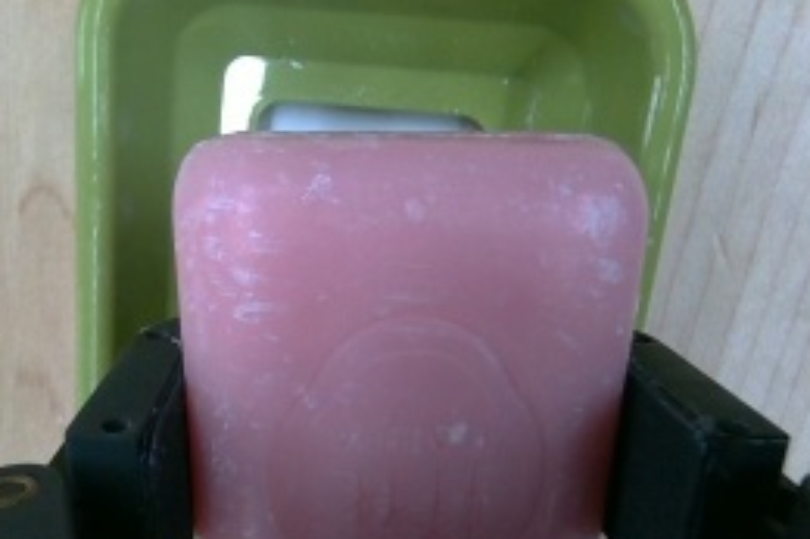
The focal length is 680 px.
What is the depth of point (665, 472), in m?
0.072
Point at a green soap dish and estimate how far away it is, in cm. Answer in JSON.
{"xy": [546, 57], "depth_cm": 11.3}
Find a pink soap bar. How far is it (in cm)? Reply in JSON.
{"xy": [409, 266], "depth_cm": 6.5}
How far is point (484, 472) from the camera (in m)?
0.071
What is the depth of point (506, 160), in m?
0.066
